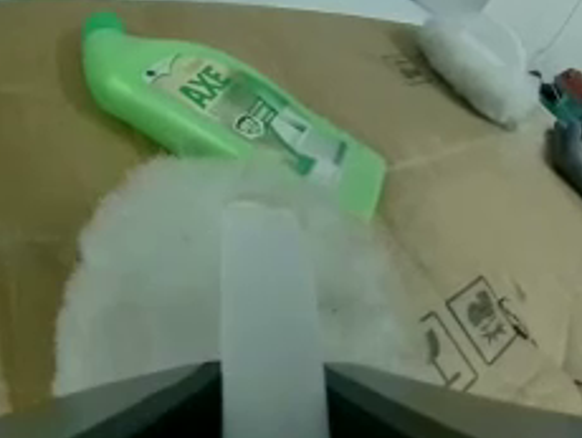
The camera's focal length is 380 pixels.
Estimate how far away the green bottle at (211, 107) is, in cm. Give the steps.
Real size ~ 20.8 cm
Opposite edges: (82, 62), (386, 168)
Size in pixels = sqrt((386 - 82)**2 + (168 - 62)**2) = 322 px
Depth = focal length * real size / size in pixels = 380 * 20.8 / 322 = 24.5 cm
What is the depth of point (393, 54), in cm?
45.5
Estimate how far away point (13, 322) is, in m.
0.141
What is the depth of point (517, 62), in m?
0.401
